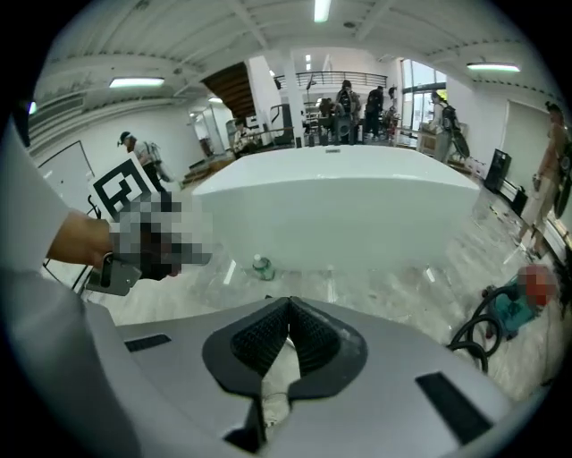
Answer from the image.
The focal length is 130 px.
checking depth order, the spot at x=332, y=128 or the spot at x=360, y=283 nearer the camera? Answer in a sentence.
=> Comparing the spot at x=332, y=128 with the spot at x=360, y=283, the nearer to the camera is the spot at x=360, y=283.
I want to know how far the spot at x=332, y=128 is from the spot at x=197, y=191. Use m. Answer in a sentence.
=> The spot at x=332, y=128 and the spot at x=197, y=191 sit about 3.375 m from each other.
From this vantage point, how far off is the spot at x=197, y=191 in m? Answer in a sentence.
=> Relative to the camera, the spot at x=197, y=191 sits at a depth of 0.565 m.
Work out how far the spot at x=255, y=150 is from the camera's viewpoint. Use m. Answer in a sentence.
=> The spot at x=255, y=150 has a depth from the camera of 3.309 m.
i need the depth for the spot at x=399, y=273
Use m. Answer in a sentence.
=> The z-distance from the camera to the spot at x=399, y=273 is 0.690 m.
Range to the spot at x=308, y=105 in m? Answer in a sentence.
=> The distance from the camera to the spot at x=308, y=105 is 2.657 m.
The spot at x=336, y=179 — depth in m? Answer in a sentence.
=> The spot at x=336, y=179 is at a depth of 0.428 m.
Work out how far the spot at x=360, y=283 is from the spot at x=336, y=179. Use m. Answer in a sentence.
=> The distance of the spot at x=360, y=283 from the spot at x=336, y=179 is about 0.605 m.
